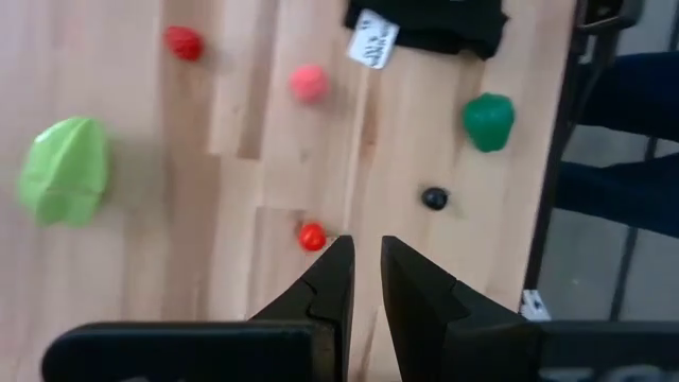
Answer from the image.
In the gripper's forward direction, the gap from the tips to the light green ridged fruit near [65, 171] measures 12.0 centimetres.
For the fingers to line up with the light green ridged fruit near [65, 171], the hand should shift 19.4 centimetres to the left.
